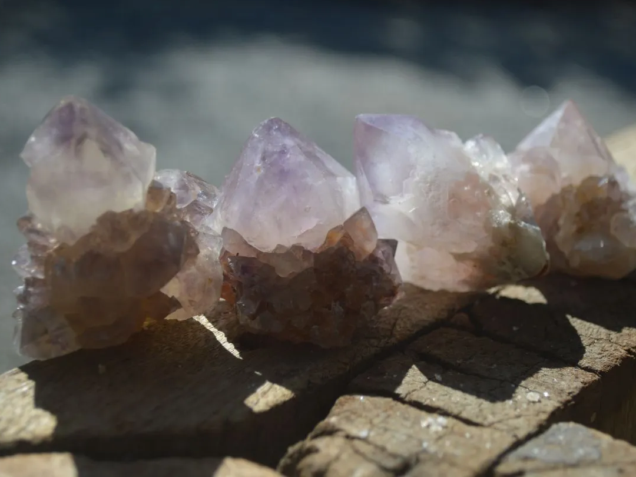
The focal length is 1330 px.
Q: The mineral specimen at pixel (107, 237) — depth? No need to be exact. Say it as you would aloud.
A: Twenty-seven centimetres.
Q: The cloudy white crystal at pixel (300, 242) is how far from the camera? No need to be exact. Say it as you would aloud.
A: Twenty-nine centimetres.
Q: How far into the scene is point (591, 155), counting from the camera? No need to be exact. Say it as you would aloud.
A: Thirty-three centimetres.
Q: Say the depth of point (514, 212). No need to be exact. Say it as you would aloud.
A: Thirty-one centimetres.
Q: What's the camera depth reading for point (453, 274)? No need to be exact. Say it as you would aloud.
A: Thirty-two centimetres.
Q: Estimate the distance between the camera and point (449, 337). No need to be exact. Say it as you would aloud.
A: Thirty centimetres.
